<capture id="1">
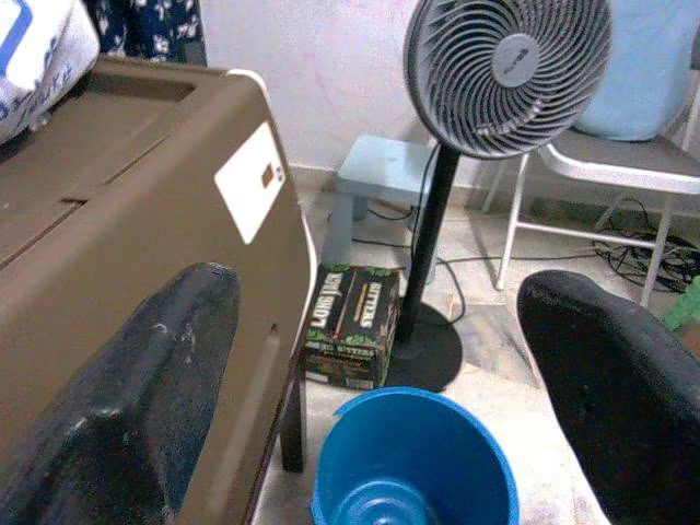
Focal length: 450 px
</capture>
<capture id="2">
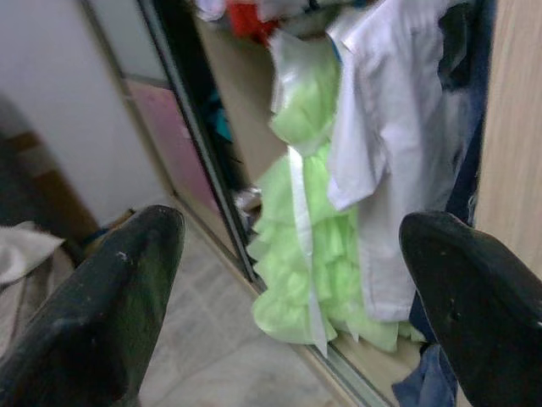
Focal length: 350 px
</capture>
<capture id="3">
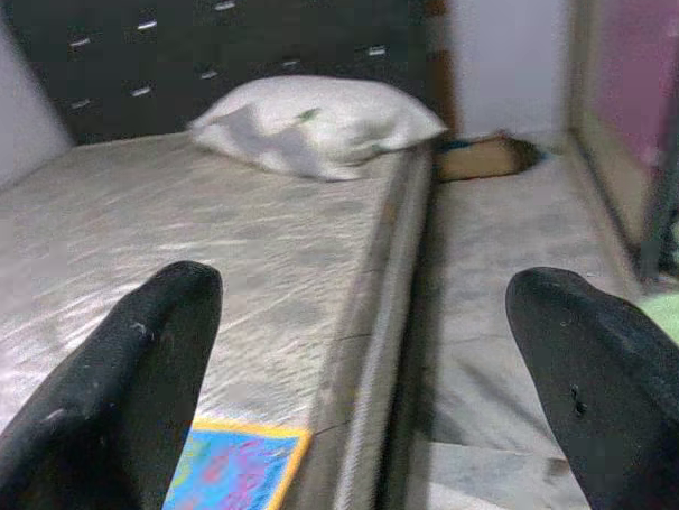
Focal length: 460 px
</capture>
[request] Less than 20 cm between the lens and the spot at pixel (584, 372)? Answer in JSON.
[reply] {"result": true}
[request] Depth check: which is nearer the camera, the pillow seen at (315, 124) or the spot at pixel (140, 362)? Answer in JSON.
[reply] {"result": "spot at pixel (140, 362)"}
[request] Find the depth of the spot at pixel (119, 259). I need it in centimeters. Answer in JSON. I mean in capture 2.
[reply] {"result_cm": 6.5}
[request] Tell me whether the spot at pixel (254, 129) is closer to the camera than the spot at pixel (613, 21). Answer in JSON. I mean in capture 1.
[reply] {"result": true}
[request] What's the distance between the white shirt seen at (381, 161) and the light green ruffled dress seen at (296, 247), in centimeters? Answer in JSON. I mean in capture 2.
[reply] {"result_cm": 28.3}
